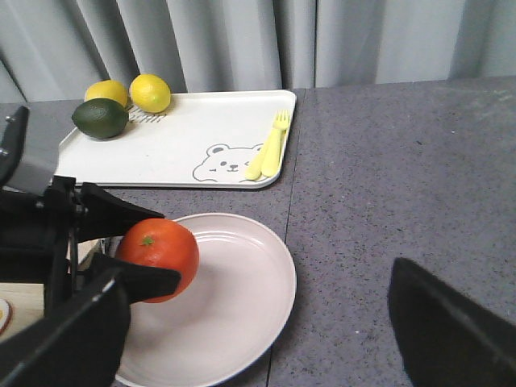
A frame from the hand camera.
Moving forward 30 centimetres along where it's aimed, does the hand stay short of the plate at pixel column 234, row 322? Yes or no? No
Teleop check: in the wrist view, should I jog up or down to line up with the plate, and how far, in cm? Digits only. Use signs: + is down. +17.7
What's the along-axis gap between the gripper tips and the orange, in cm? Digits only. 17.7
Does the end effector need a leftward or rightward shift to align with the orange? left
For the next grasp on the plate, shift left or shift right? left
